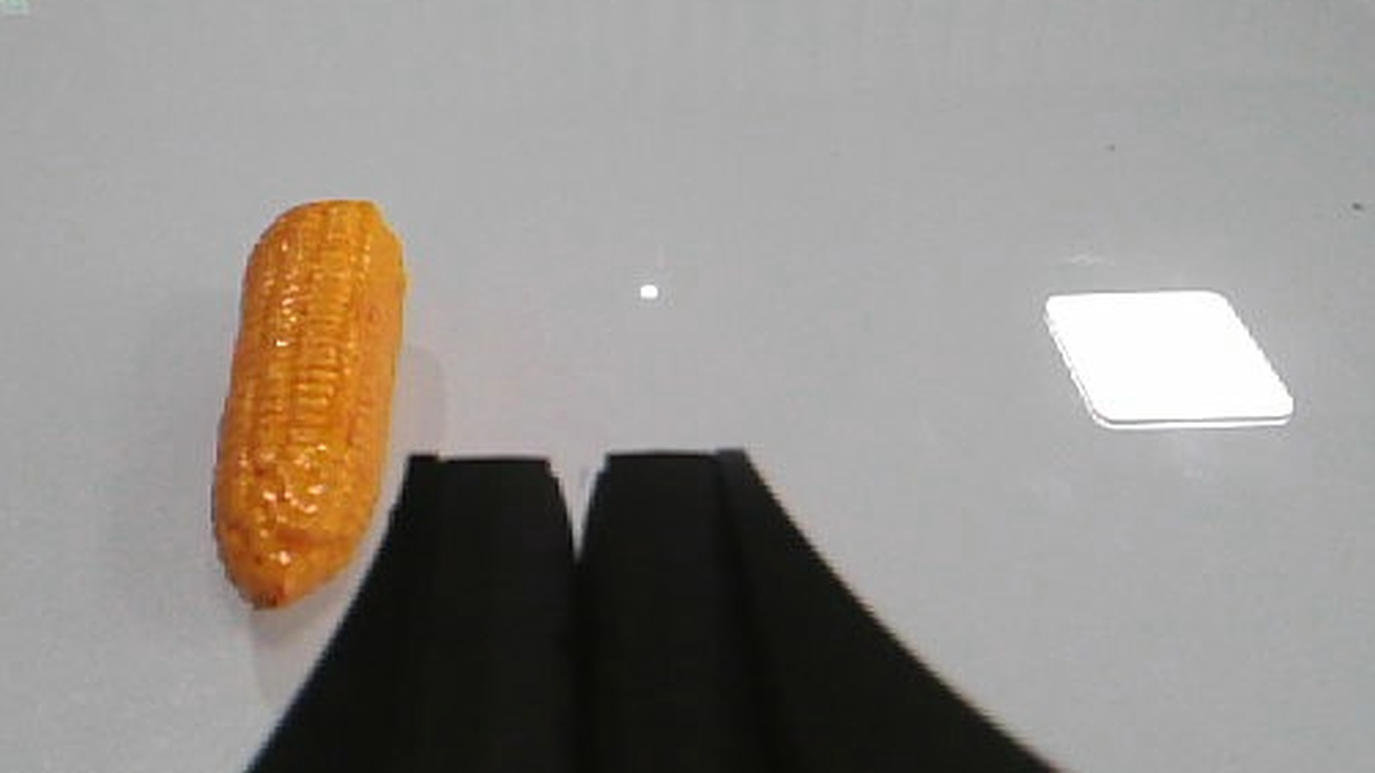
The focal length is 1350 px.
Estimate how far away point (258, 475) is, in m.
0.31
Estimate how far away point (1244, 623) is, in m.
0.30
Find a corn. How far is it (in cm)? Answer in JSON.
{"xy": [321, 316], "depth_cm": 34.4}
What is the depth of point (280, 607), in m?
0.30
